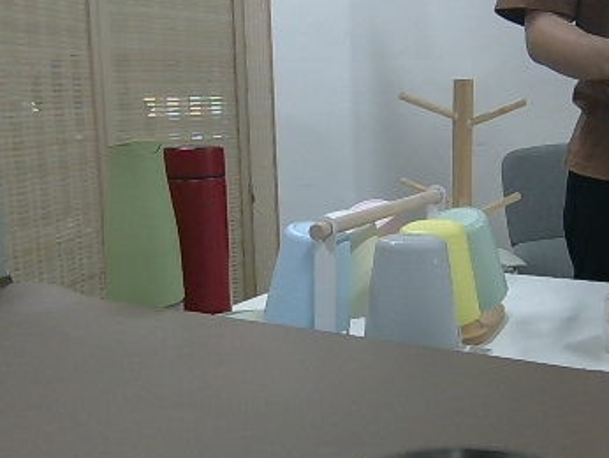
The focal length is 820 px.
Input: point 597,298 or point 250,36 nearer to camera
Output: point 597,298
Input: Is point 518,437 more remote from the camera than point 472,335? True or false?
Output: false
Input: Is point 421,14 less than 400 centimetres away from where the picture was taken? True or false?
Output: true
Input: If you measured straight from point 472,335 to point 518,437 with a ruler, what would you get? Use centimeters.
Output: approx. 49 centimetres
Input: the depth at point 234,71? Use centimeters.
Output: approx. 192 centimetres
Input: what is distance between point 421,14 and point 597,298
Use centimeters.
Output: approx. 167 centimetres
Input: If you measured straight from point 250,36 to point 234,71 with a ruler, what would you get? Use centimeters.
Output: approx. 13 centimetres
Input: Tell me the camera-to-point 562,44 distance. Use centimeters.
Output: approx. 137 centimetres
